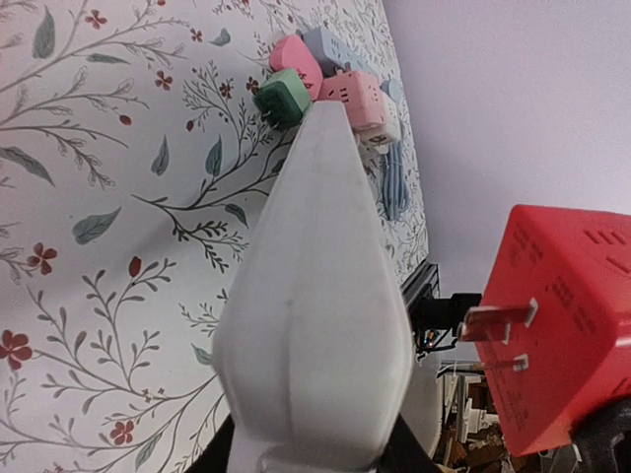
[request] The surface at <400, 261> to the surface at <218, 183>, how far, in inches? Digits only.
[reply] 16.0
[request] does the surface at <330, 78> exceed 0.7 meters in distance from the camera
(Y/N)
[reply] N.
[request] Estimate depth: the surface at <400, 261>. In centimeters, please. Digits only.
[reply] 56.3
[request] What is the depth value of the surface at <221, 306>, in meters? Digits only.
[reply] 0.222
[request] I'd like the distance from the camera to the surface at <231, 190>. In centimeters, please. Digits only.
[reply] 24.0
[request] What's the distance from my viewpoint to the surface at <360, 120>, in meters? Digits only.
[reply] 0.329
